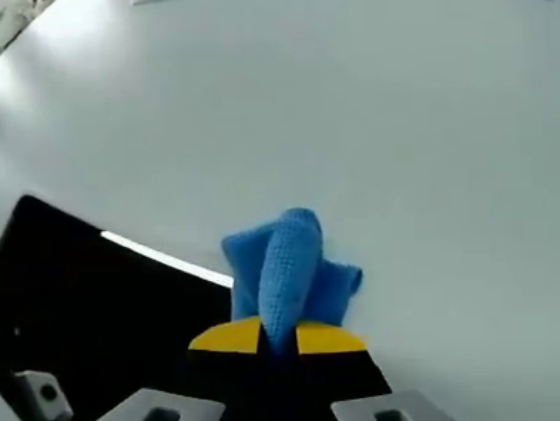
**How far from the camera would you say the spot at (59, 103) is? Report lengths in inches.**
About 9.4 in

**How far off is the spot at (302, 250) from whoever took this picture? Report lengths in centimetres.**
About 11.5 cm

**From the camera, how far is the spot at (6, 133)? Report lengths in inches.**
About 9.4 in

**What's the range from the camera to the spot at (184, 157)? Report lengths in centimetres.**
About 18.3 cm

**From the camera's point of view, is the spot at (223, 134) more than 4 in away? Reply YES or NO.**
YES

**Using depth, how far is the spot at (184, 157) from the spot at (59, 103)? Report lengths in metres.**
About 0.194 m

